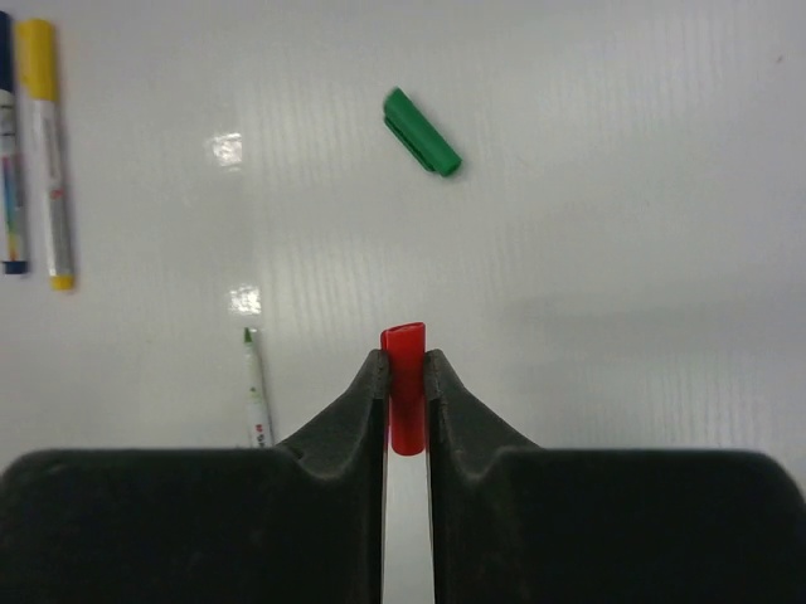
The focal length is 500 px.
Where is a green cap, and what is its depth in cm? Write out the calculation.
Position in the image: (404, 118)
Endpoints: (385, 98), (451, 174)
Apparent size = √((451 - 385)² + (174 - 98)²) = 101 px
Actual size ≈ 4.2 cm
Depth = focal length × actual size / apparent size = 500 × 4.2 / 101 = 20.8 cm
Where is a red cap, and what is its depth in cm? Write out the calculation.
Position in the image: (404, 340)
Endpoints: (403, 325), (403, 454)
Apparent size = 454 - 325 = 129 px
Actual size ≈ 3.9 cm
Depth = focal length × actual size / apparent size = 500 × 3.9 / 129 = 15.1 cm
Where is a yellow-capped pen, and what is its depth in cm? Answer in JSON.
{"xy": [34, 34], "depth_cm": 25.1}
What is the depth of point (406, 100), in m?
0.205
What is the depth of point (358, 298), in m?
0.227
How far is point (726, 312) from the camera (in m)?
0.189
